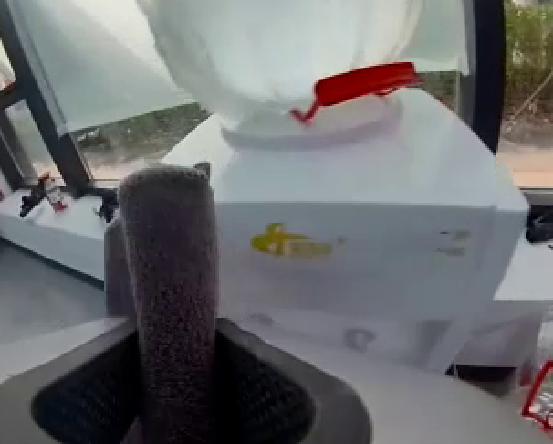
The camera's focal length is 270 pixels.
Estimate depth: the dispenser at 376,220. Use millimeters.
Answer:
~175mm
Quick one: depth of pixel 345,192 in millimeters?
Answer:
~177mm
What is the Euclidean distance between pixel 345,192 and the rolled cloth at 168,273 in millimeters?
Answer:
~126mm
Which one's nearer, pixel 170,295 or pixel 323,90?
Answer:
pixel 170,295
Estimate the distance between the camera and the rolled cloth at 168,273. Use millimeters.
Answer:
~82mm
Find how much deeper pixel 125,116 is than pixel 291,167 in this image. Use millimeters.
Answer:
~773mm
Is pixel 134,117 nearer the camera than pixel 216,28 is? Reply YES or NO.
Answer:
NO
